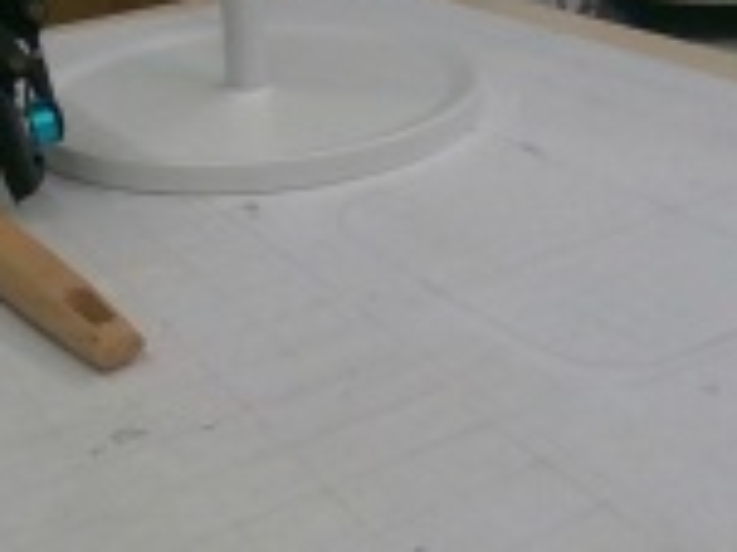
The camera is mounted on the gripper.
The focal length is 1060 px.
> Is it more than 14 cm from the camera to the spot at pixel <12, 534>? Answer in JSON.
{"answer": true}
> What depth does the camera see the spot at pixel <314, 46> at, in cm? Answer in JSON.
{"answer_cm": 54}
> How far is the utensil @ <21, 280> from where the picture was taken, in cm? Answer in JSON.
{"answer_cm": 31}
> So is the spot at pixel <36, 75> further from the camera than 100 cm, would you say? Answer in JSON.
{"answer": false}
